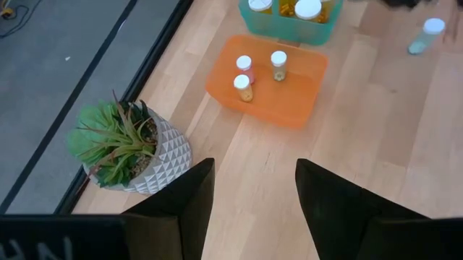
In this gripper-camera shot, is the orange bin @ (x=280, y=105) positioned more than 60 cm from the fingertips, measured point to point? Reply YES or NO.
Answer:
NO
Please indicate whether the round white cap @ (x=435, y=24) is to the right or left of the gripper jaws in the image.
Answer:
right
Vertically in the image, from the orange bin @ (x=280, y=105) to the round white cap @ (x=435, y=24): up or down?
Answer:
up
